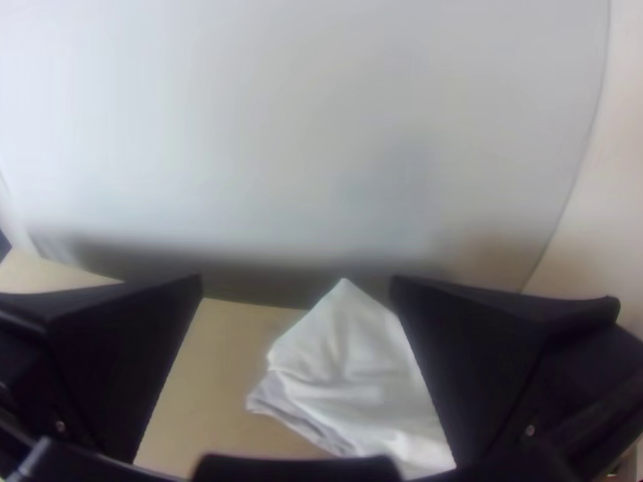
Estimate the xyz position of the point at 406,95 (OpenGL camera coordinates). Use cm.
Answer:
(13.4, 21.8, -41.7)

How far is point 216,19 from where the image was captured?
353 mm

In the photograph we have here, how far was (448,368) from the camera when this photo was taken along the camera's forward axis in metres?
0.074

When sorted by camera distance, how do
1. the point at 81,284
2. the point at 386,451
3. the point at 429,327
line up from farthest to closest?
the point at 81,284 → the point at 386,451 → the point at 429,327

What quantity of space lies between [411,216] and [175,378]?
498mm

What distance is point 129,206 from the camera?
0.639 meters

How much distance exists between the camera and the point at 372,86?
41.3 centimetres

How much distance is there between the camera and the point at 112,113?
18.56 inches

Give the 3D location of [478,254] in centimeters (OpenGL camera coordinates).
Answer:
(35.6, -4.0, -63.4)

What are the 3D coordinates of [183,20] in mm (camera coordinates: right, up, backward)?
(-214, 343, -352)

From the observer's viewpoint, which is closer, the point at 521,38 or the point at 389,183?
the point at 521,38

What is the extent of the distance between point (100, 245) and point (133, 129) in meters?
0.486

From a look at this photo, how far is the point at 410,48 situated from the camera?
1.200 feet

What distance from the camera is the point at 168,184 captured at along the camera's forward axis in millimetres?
579

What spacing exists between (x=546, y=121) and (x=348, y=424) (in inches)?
21.98

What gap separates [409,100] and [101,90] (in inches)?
22.86

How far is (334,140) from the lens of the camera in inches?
19.03

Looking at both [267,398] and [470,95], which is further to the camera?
[470,95]

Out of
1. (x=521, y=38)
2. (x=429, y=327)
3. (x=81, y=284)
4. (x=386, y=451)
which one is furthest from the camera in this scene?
(x=81, y=284)

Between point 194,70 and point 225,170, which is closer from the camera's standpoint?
point 194,70

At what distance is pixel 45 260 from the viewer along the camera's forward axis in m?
0.550

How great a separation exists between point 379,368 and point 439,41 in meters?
0.451

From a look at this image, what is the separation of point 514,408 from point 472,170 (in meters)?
0.525
